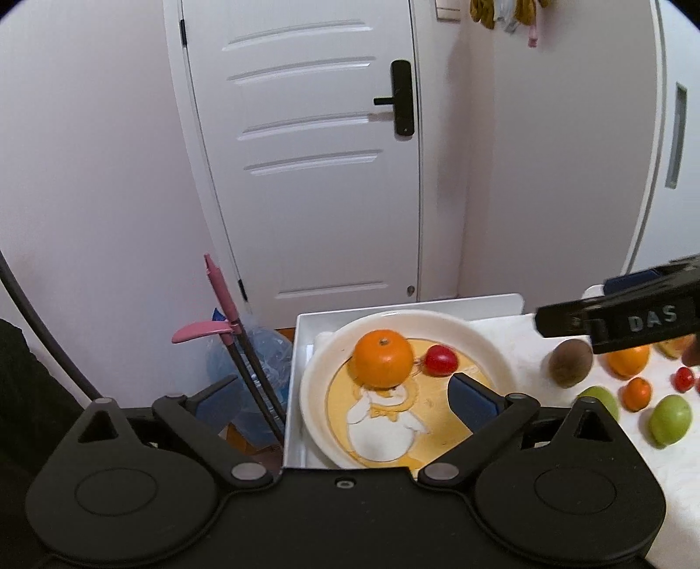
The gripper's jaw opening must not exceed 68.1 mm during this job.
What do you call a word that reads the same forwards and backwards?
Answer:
A word that reads the same in both directions is called a palindrome.
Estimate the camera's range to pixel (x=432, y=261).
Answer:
53.4 inches
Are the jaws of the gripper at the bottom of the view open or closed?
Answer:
They are open.
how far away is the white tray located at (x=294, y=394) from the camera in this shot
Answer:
10.9 inches
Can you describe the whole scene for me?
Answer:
A black gripper faces a round plate with a cartoon picture, which sits on a white tray and holds some fruit. More fruit in several colours lies on a white surface to the right, where another black device reaches in. A closed white door with a dark handle stands in the background.
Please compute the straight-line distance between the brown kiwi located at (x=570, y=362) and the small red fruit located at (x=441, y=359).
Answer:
5.6 inches
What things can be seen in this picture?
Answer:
There is a round plate with an orange fruit and a small red fruit on it, a white tray, more fruit on a white surface, two pink-handled utensils, a blue plastic bag, a white door and black gripper parts.
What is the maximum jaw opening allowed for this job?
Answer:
The maximum jaw opening allowed is 68.1 mm.
